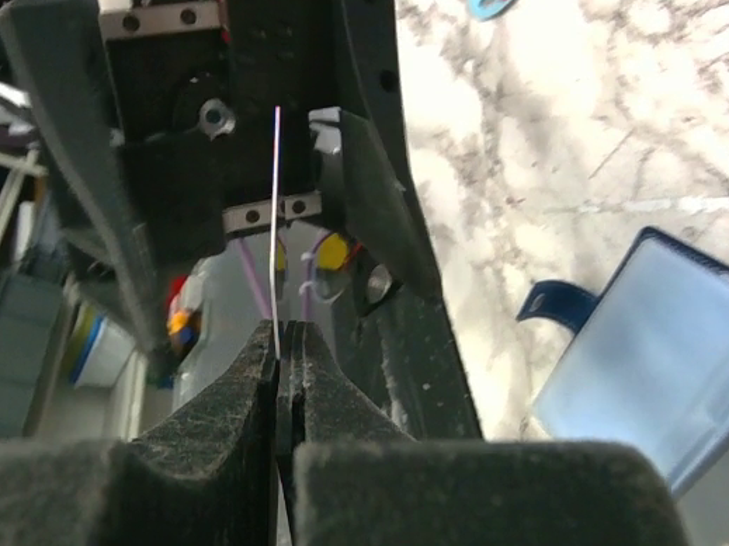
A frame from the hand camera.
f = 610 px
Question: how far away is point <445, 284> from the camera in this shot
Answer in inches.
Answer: Looks like 16.1 inches.

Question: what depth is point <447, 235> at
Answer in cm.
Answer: Somewhere near 42.1 centimetres.

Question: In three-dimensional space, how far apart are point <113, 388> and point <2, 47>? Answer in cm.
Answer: Roughly 230.3 centimetres in a straight line.

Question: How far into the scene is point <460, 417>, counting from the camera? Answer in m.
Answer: Its depth is about 0.363 metres.

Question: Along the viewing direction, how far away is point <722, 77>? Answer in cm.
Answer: That's 27.4 centimetres.

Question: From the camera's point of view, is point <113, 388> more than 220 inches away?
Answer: No

